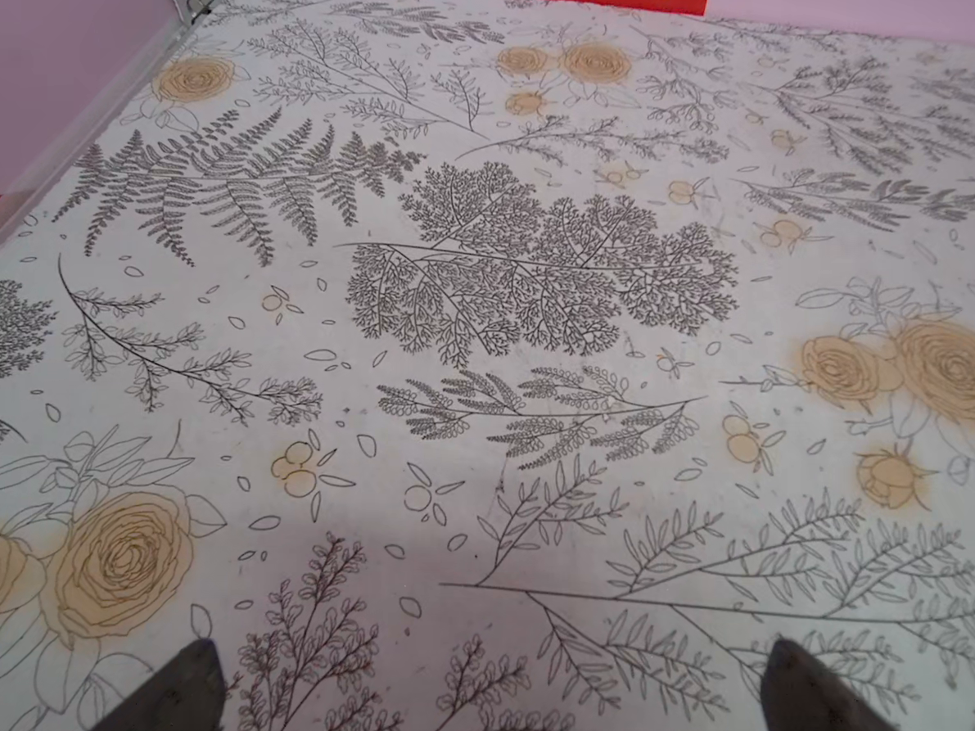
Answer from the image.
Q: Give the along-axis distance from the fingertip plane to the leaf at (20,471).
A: Around 69 millimetres
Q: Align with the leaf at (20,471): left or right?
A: Left
